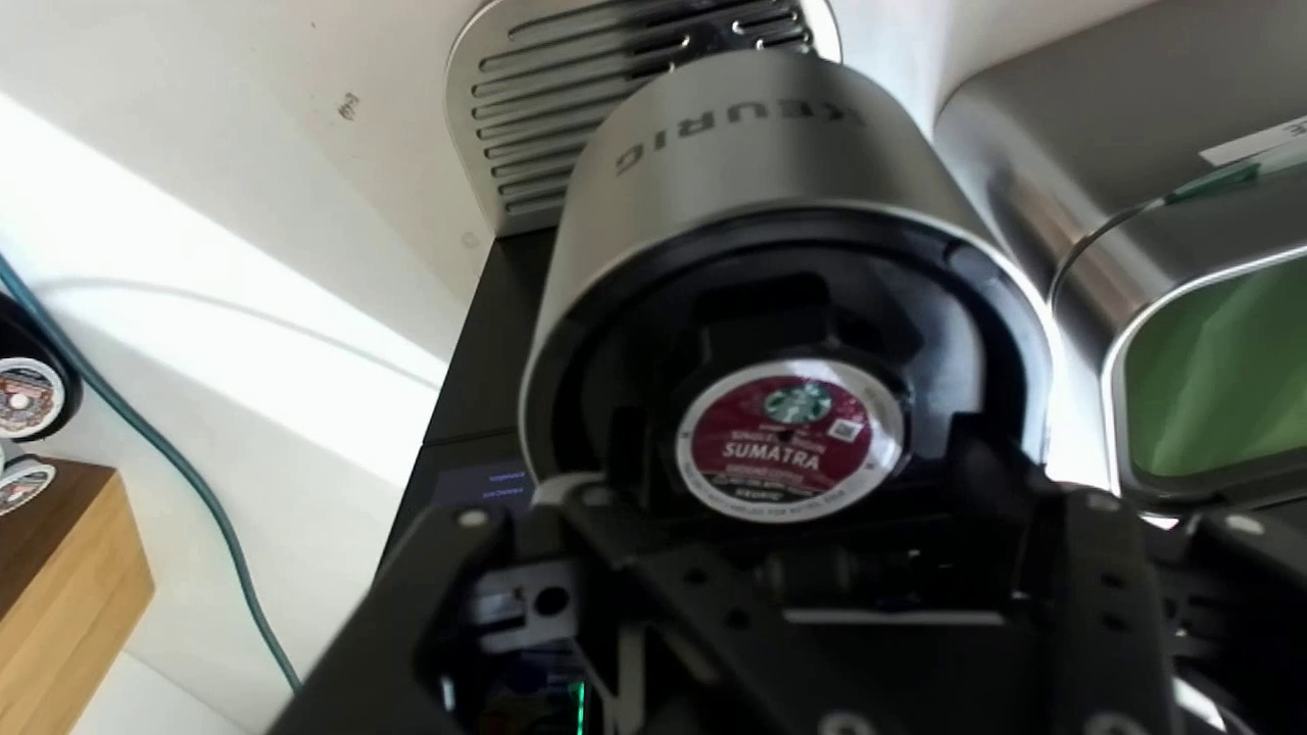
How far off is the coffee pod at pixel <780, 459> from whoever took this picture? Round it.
approximately 17 cm

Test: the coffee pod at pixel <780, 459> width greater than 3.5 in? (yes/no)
no

